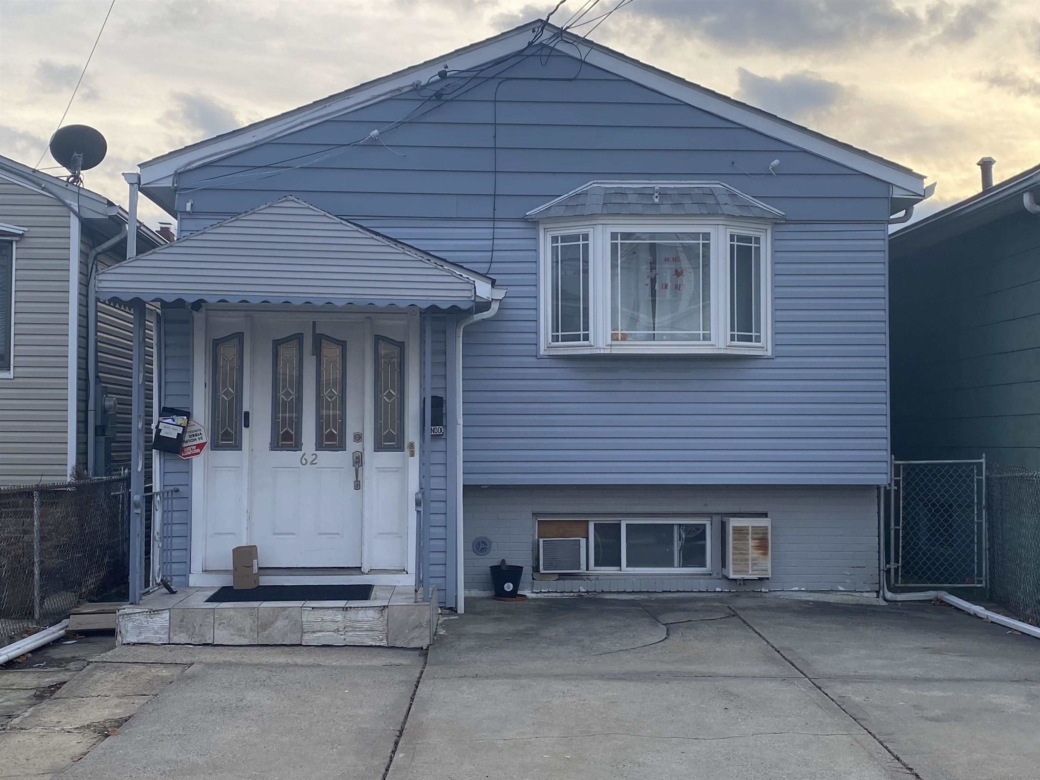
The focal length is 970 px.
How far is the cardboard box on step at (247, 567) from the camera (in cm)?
762.5
